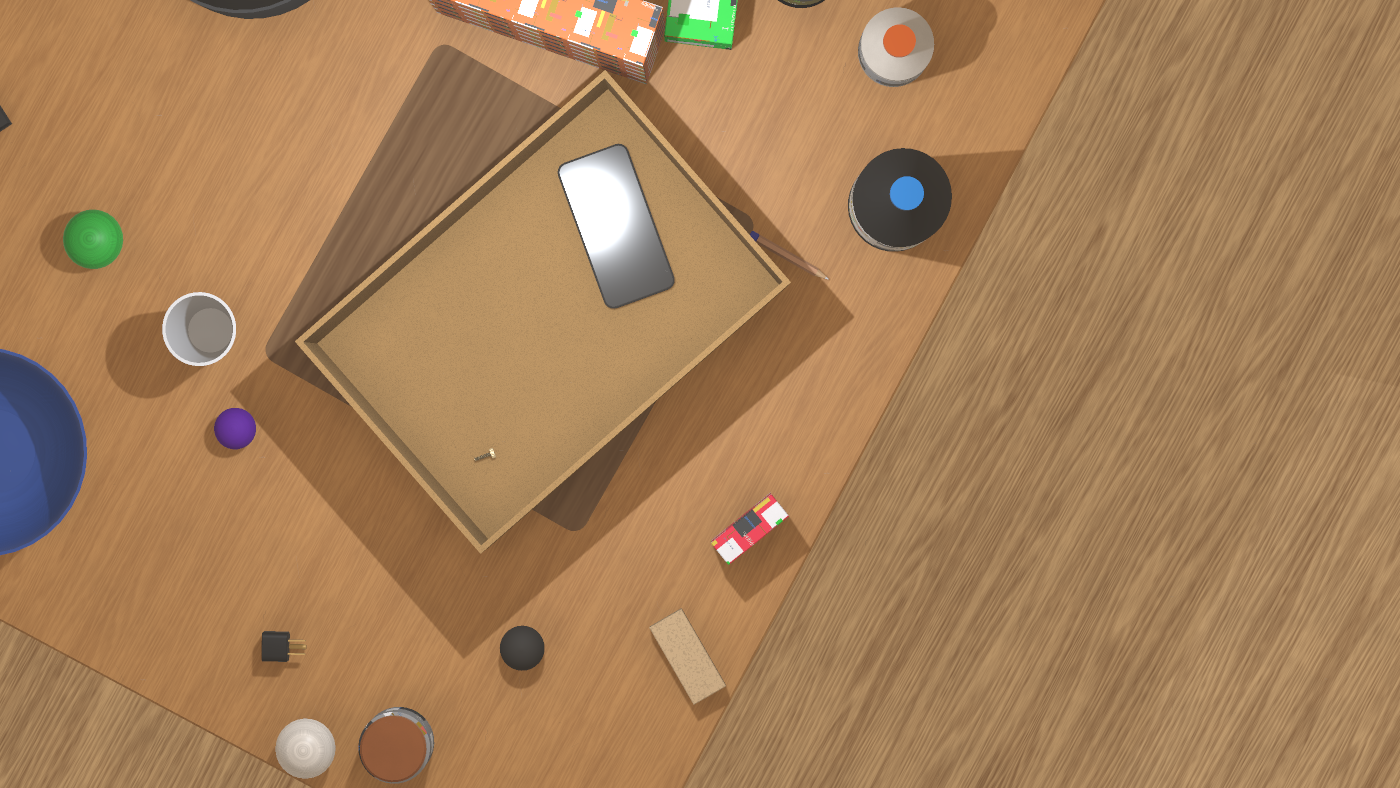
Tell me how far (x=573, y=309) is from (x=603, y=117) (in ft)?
0.609

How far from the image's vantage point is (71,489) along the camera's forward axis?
4709 mm

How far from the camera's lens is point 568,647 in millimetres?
4755

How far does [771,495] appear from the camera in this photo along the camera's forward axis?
4.684 meters

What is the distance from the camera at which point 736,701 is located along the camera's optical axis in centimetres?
567.3

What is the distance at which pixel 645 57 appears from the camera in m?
4.479

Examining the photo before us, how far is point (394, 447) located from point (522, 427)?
20.2 centimetres

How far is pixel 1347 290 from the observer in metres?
5.672

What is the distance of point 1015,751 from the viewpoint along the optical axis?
5.673m

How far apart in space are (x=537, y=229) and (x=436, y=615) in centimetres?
38.1

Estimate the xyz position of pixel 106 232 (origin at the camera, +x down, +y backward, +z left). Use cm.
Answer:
(-15.3, -470.3, 56.1)

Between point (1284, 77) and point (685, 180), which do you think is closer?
point (685, 180)

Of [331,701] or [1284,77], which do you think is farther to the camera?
[1284,77]

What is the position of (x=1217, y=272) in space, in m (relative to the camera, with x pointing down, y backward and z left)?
(-0.138, -5.672, -0.590)

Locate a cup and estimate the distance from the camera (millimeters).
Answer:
(199, 329), 4751 millimeters

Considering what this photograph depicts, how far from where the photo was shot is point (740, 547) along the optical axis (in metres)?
4.684

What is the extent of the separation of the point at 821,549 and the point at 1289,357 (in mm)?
577
